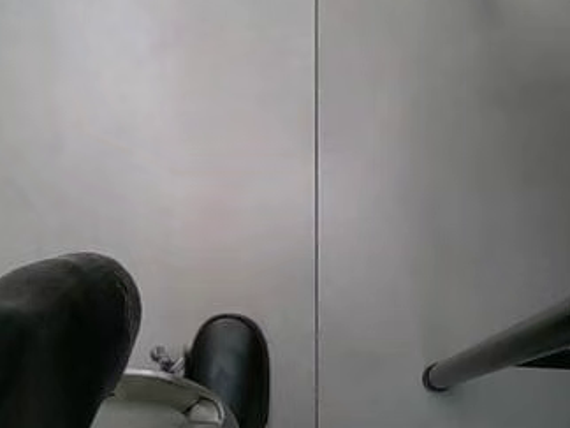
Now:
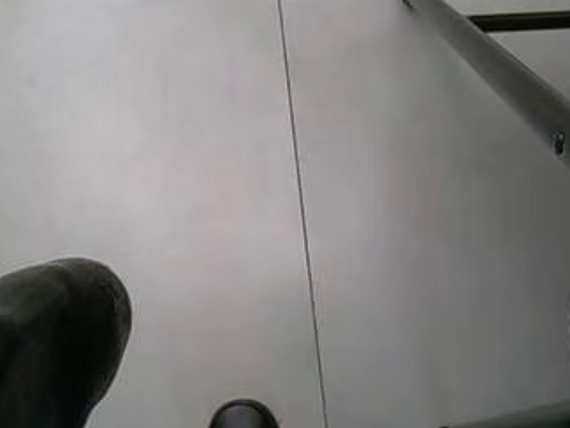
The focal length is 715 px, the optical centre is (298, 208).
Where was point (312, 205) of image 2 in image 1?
[327, 123]
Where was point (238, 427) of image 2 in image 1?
[225, 340]
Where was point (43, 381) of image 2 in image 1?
on the gripper
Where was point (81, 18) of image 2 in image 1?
out of view
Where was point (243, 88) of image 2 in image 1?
out of view
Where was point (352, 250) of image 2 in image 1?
[364, 175]
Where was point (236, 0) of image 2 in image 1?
out of view
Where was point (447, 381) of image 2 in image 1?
[447, 319]
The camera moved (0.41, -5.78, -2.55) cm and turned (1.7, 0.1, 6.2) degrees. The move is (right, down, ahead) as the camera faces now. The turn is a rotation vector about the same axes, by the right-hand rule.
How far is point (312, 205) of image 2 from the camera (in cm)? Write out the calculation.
In image 1: (327, 123)
Lens distortion: small
With the camera's turn undone = (327, 123) rotated by (-1.7, -0.1, -6.2) degrees = (317, 142)
Shift in y = 142 - 205 = -63 px
Pixels from centre = 142 - 208 = -66 px
Depth = (focal length · move down - pixels from centre · move ahead) / shift = (715 · (-5.78) - (-66) · (-2.55)) / (-63) = (-4132.7 - 168.3) / (-63) = -4301 / (-63) = 68.3 cm
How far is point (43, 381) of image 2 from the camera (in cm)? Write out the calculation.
In image 1: it moves with the camera, so can't triangulate
Depth by eye ≈ 7.6 cm
